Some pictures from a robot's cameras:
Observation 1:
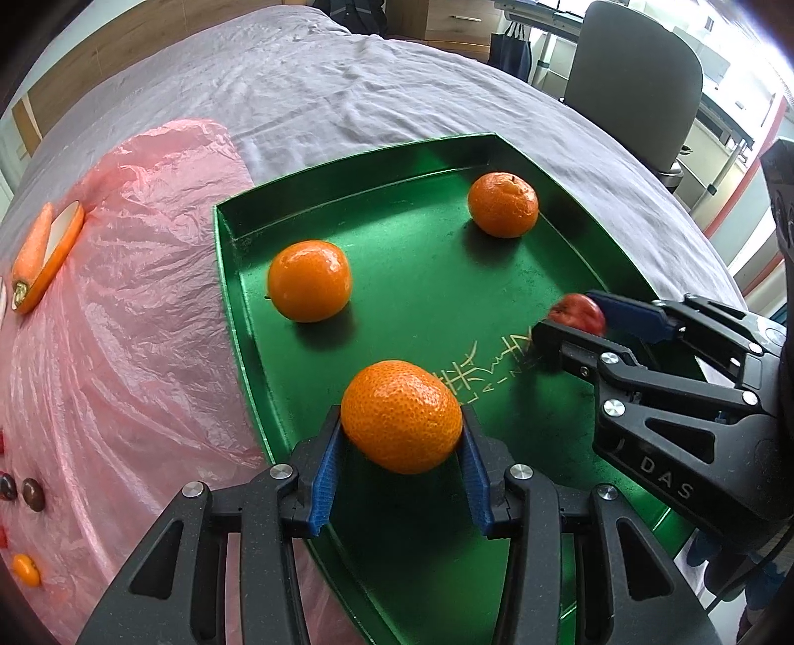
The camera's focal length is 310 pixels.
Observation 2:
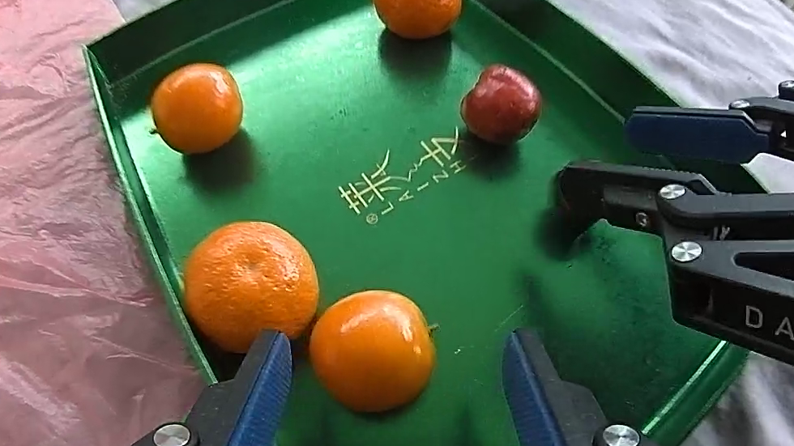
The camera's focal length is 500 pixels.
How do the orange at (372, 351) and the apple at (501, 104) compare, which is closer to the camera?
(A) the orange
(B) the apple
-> A
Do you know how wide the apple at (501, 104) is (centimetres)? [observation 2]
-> 3.0 centimetres
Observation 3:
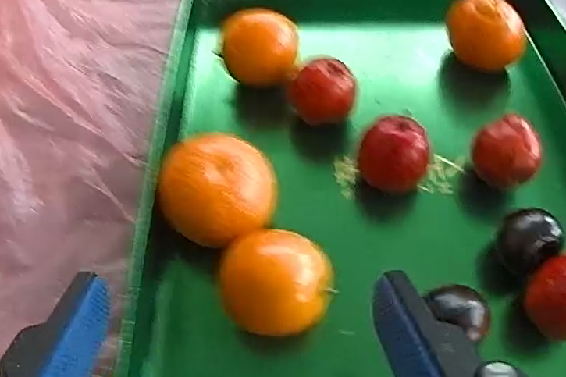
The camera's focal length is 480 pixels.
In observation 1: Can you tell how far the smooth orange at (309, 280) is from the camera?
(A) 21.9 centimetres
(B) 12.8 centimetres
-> B
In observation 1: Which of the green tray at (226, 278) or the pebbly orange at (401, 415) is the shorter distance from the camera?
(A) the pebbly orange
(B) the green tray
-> A
